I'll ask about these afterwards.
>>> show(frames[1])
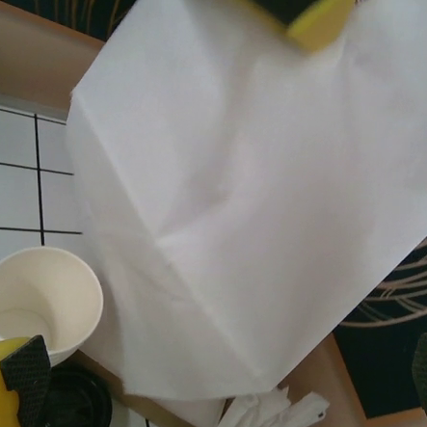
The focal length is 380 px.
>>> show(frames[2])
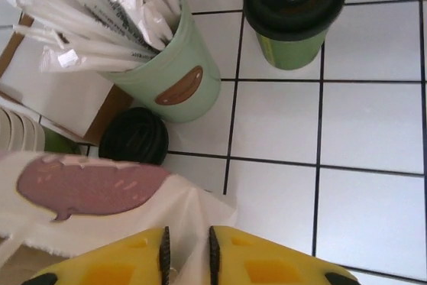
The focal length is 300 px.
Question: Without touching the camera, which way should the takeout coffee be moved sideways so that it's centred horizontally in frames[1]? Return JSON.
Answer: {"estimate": "right"}

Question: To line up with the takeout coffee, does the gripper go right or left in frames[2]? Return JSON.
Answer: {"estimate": "right"}

